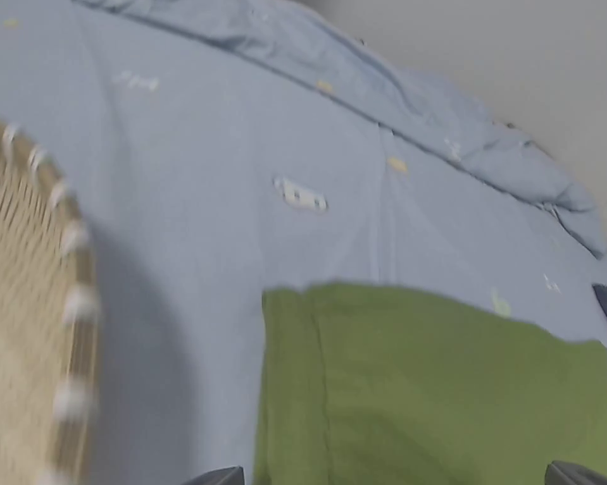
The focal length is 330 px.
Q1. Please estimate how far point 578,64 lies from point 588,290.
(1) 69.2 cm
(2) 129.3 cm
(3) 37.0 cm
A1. 2

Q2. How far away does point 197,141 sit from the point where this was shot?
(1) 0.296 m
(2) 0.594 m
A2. 1

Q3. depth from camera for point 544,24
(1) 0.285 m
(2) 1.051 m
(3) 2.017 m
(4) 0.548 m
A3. 2

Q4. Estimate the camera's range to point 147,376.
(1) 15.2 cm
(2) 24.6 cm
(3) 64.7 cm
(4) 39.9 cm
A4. 1

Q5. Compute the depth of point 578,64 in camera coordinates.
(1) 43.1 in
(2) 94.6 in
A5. 1

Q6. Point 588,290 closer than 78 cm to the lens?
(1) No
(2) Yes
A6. 2

